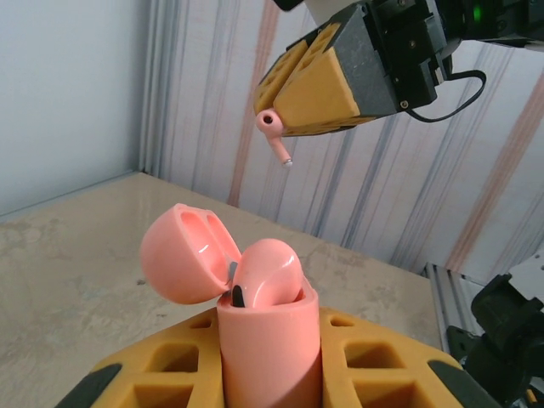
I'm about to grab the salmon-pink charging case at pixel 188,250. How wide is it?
0.8in
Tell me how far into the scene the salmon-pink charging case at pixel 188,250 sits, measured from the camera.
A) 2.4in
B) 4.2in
A) 2.4in
